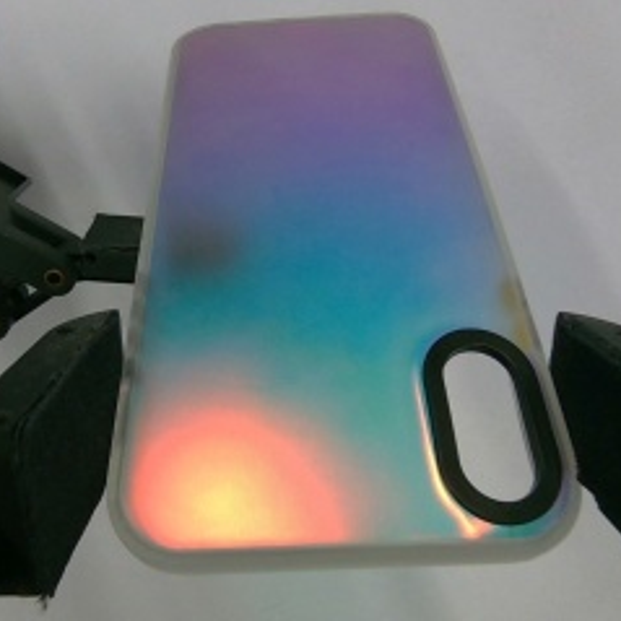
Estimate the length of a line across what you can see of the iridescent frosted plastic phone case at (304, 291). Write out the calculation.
Actual size ≈ 6.1 cm
Endpoints: (140, 297), (519, 285)
Apparent size = √((519 - 140)² + (297 - 285)²) = 379 px
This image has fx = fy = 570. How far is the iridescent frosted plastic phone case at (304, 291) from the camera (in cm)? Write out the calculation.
Depth = focal length × actual size / apparent size = 570 × 6.1 / 379 = 9.2 cm
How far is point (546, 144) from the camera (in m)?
0.26
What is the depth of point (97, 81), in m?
0.27
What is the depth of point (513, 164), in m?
0.26
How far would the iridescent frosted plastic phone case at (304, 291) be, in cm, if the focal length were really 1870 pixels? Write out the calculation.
Depth = focal length × actual size / apparent size = 1870 × 6.1 / 379 = 30.1 cm
